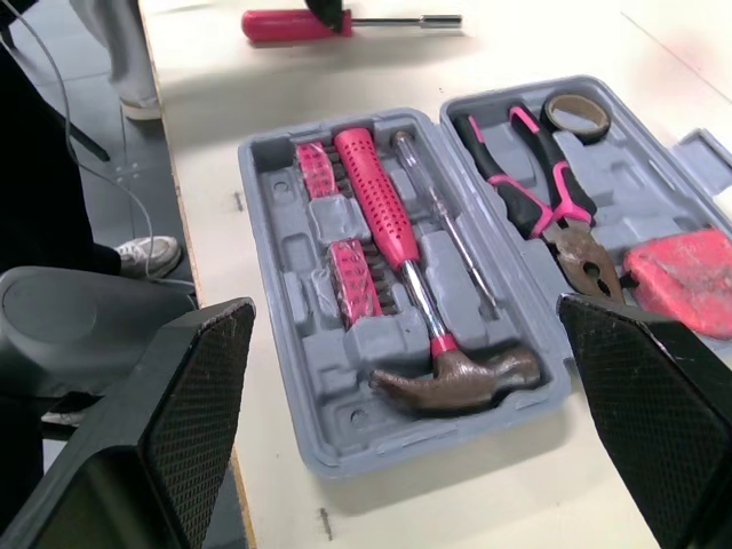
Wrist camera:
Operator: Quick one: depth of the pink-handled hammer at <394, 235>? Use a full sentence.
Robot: The pink-handled hammer at <394, 235> sits 9.2 inches from the camera.
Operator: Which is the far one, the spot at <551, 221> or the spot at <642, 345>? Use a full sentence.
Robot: Between the spot at <642, 345> and the spot at <551, 221>, the one that lies farther from the camera is the spot at <551, 221>.
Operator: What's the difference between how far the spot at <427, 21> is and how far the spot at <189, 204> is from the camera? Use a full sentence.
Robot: Relative to the spot at <189, 204>, the spot at <427, 21> is further back by 3.5 inches.
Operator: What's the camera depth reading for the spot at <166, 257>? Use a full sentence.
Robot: The scene depth at the spot at <166, 257> is 45.1 inches.
